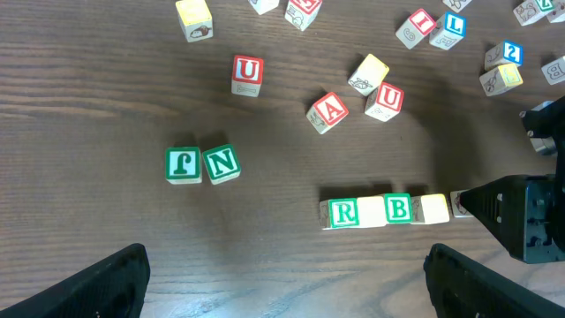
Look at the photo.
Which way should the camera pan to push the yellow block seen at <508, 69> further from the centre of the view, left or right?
Left

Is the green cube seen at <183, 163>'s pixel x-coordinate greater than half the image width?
No

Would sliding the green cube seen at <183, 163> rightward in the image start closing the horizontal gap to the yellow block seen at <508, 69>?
Yes

